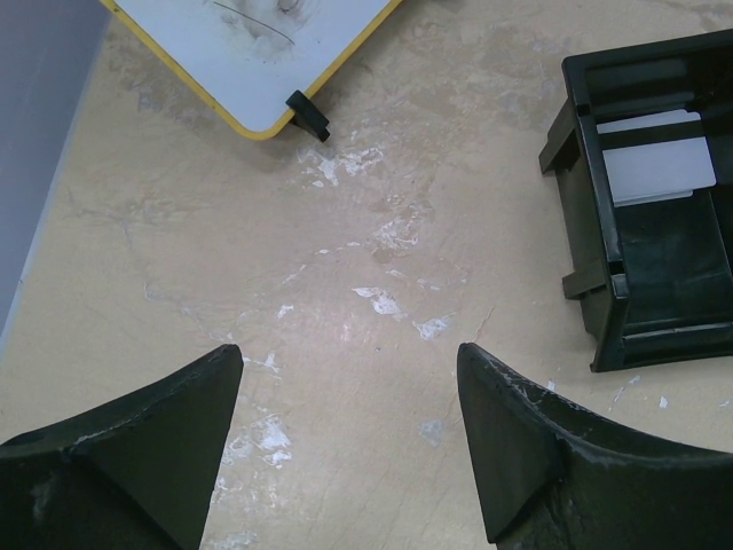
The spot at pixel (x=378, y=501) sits 0.298 metres from the camera.
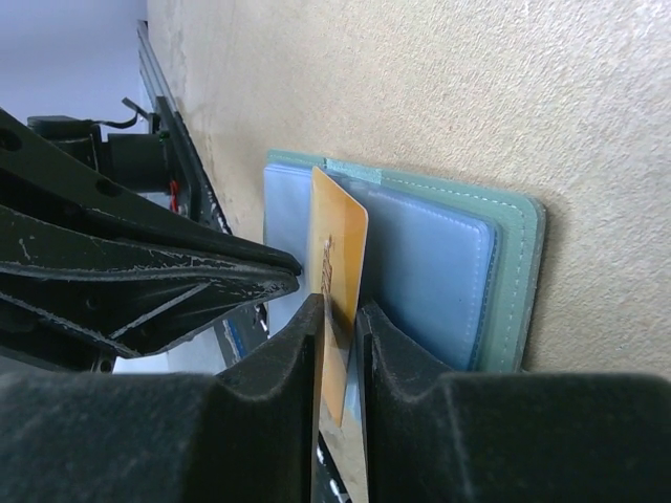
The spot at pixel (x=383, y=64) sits 0.131 metres from the camera.
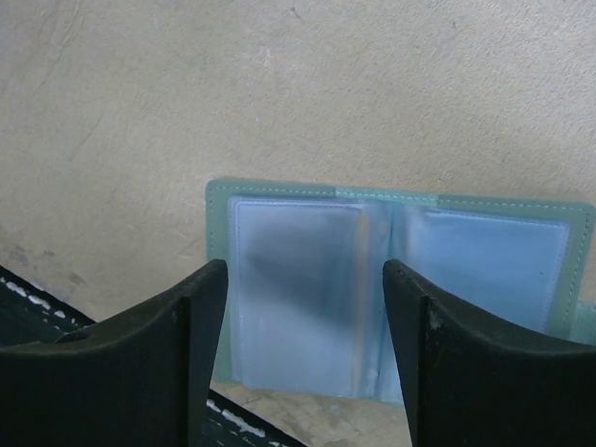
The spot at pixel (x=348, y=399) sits 0.187 metres from the camera.
